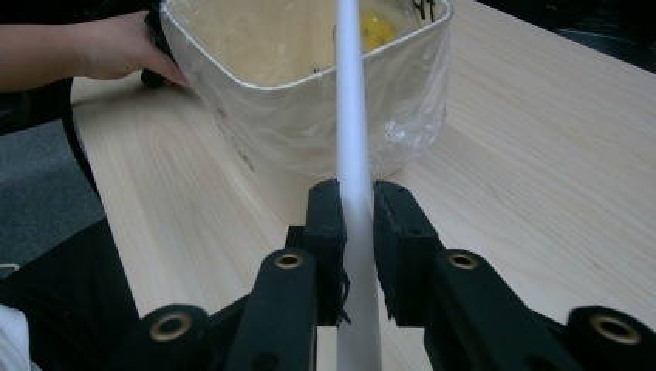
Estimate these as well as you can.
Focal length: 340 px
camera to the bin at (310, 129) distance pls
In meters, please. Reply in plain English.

The estimated depth of the bin at (310, 129) from the camera is 0.19 m.

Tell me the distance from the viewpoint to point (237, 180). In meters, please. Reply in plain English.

The camera is separated from point (237, 180) by 0.32 m.

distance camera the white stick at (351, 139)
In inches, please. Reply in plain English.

The distance between the lens and the white stick at (351, 139) is 5 in.

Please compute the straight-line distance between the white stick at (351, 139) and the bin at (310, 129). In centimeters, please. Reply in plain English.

As the crow flies, the white stick at (351, 139) to the bin at (310, 129) is 7 cm.

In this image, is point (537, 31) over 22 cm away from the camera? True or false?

True

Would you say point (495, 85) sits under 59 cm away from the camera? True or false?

True

